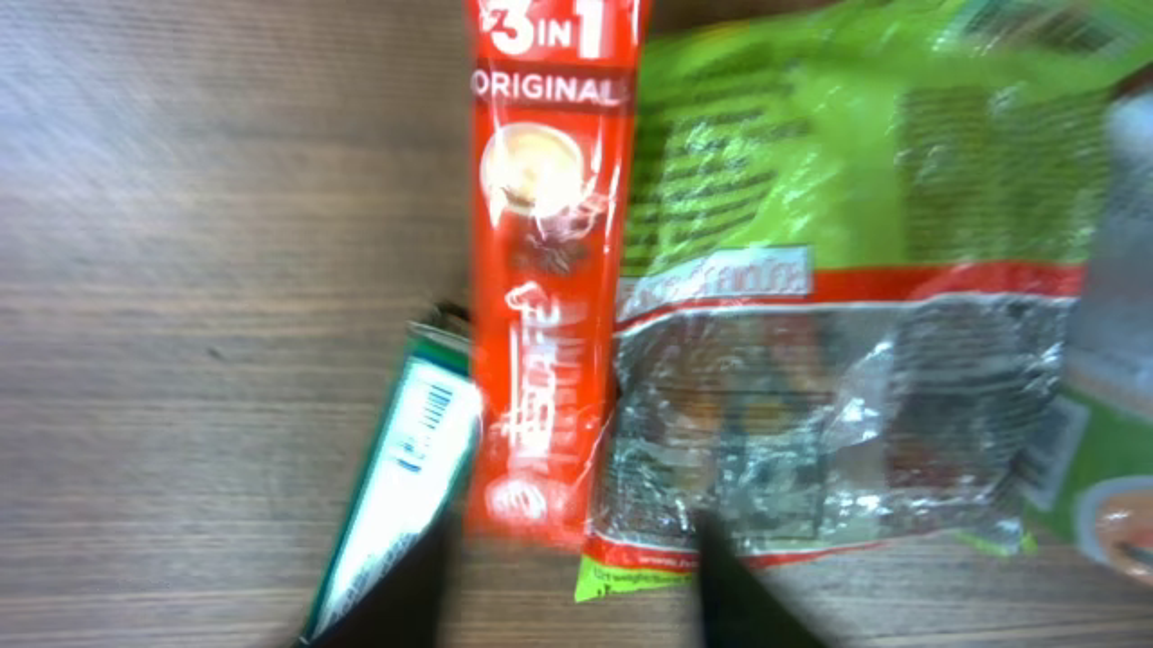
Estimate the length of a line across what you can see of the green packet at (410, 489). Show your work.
Physical size ≈ 2.3 cm
Edges: (362, 472), (450, 503)
Size in pixels = sqrt((450 - 362)^2 + (503 - 472)^2) = 93 px
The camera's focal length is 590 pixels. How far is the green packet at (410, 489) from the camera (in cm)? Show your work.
Depth = focal length * physical size / size in pixels = 590 * 2.3 / 93 = 14.6 cm
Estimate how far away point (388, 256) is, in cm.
16.0
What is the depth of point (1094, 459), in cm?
14.1
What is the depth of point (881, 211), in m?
0.14
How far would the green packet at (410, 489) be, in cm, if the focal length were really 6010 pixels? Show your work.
Depth = focal length * physical size / size in pixels = 6010 * 2.3 / 93 = 148.6 cm
